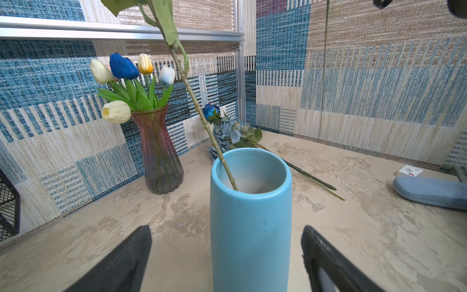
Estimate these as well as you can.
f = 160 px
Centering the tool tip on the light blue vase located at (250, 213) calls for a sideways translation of 0.020 m right.
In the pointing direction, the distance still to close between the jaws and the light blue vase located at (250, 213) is 0.022 m.
